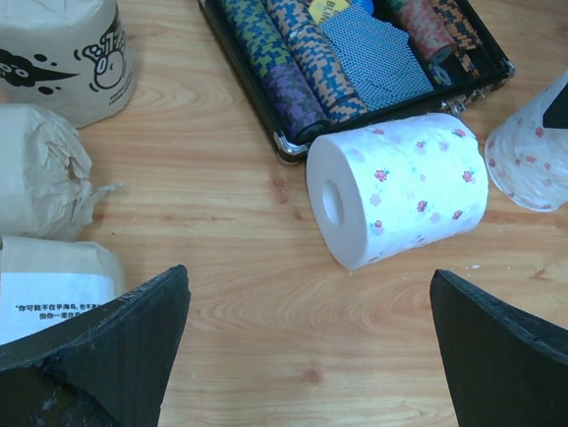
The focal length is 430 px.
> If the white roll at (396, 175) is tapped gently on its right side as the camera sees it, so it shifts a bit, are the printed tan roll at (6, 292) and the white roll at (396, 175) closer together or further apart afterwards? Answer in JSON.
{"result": "closer together"}
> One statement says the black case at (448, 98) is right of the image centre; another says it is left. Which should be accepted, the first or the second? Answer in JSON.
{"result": "the first"}
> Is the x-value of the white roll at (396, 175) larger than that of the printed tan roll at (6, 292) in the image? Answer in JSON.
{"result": "yes"}
